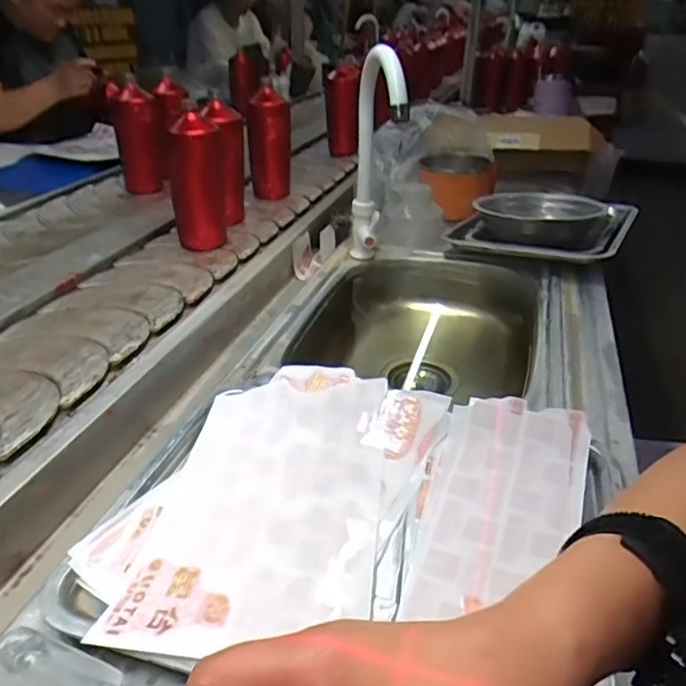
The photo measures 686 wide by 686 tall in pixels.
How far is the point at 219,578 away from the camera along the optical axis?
41.3cm

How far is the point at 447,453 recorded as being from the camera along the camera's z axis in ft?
1.707

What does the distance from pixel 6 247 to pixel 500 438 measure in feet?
2.735

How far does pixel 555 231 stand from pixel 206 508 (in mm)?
659

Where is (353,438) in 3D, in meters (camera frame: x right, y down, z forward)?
(0.009, 0.090, 0.545)

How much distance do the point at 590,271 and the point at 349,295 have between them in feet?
1.240

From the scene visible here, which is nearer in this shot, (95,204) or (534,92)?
(95,204)

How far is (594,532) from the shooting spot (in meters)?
0.277

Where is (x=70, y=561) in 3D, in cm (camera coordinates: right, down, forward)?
(-19.5, 15.7, 41.5)

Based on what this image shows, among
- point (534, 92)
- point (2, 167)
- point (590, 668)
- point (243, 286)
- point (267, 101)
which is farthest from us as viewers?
point (534, 92)

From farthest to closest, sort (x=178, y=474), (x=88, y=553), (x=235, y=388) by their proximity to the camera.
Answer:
(x=235, y=388) > (x=178, y=474) > (x=88, y=553)

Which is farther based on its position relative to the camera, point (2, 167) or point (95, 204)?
point (2, 167)

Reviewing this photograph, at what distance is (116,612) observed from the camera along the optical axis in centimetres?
38.4

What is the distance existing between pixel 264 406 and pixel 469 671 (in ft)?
1.333

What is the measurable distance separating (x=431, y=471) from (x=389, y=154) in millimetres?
746

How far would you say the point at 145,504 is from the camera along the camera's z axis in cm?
47.6

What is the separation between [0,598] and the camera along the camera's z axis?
44.8 centimetres

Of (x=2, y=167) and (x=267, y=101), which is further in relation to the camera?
(x=2, y=167)

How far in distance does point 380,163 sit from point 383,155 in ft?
0.087

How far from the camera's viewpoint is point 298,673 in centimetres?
19.9

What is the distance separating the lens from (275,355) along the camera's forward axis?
691mm

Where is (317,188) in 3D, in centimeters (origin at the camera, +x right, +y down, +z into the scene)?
(-5.2, -31.6, 118.5)

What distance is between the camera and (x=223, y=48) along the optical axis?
99.45 inches
